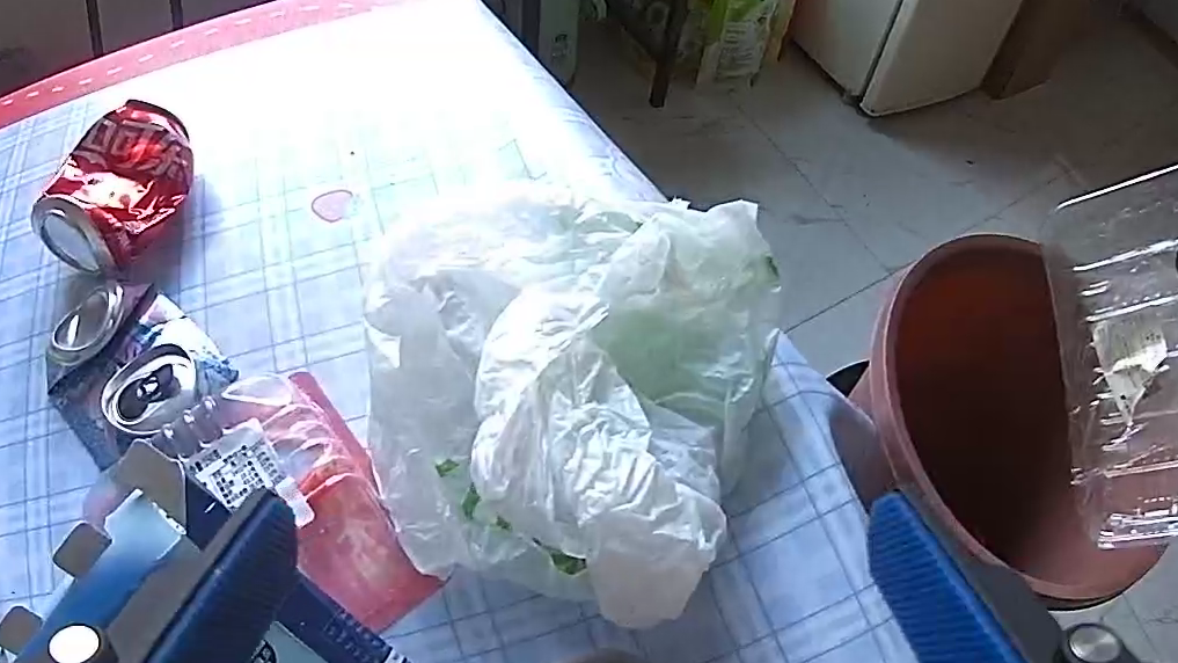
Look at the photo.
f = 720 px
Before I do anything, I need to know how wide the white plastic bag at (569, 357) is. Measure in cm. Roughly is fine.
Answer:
Something like 14 centimetres.
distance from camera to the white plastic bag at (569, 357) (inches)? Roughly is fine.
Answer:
That's 10 inches.
